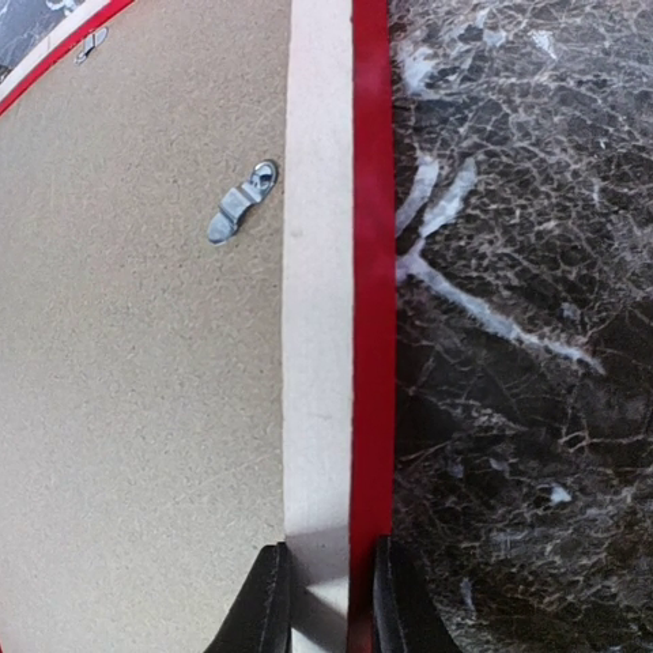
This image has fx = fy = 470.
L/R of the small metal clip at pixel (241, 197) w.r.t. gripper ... left
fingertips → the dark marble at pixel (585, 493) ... 5.6 cm
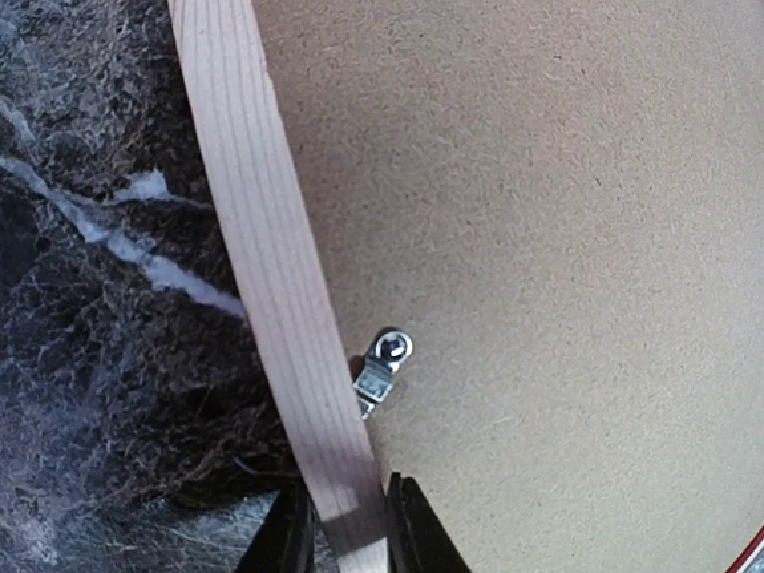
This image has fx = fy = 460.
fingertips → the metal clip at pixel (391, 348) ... 3.6 cm
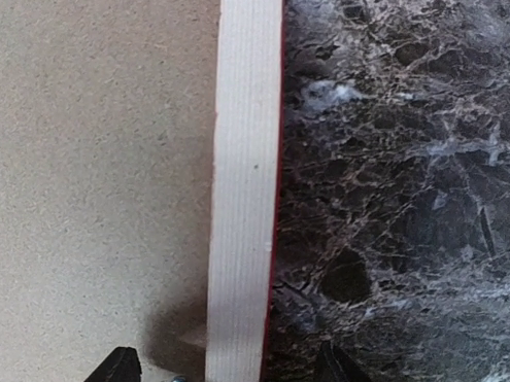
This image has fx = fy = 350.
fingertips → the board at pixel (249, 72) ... 8.3 cm
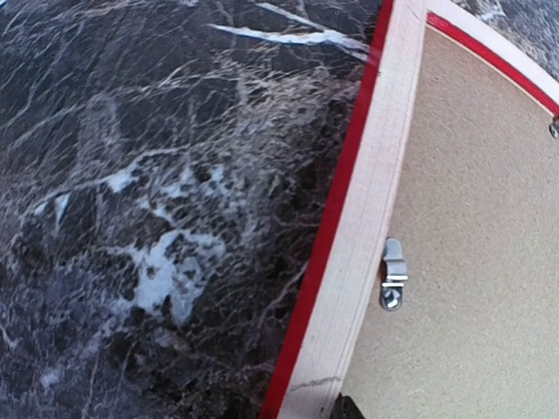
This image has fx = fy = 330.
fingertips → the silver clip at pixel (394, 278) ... 5.3 cm
